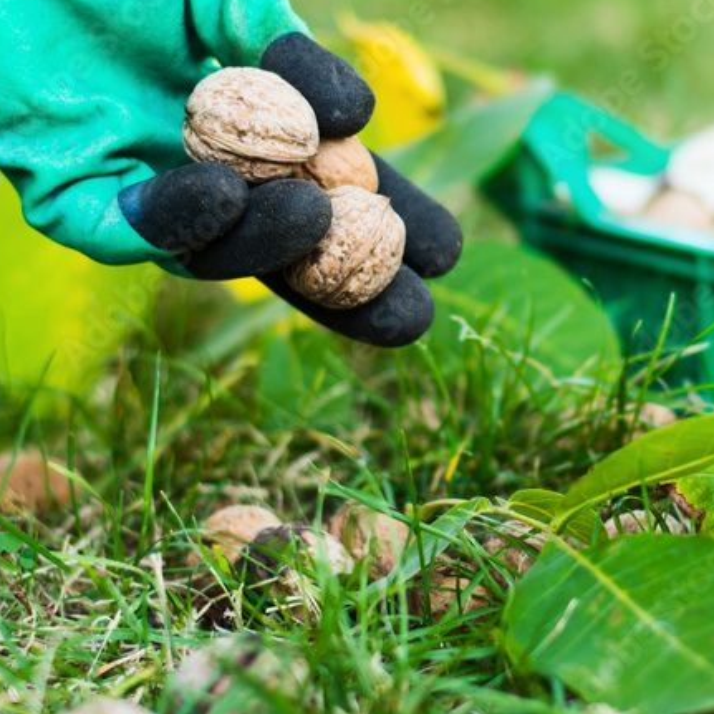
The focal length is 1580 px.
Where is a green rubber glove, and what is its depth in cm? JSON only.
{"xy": [96, 55], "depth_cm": 50.3}
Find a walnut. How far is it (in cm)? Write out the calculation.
Pixel: (250, 125)
Endpoints: (188, 105), (318, 144)
Apparent span = sqrt((318 - 188)^2 + (144 - 105)^2) = 136 px
True span ≈ 4.0 cm
Depth = focal length * true span / apparent span = 1580 * 4.0 / 136 = 46.5 cm
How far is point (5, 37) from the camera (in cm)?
47.8
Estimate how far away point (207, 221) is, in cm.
44.4
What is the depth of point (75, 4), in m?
0.49
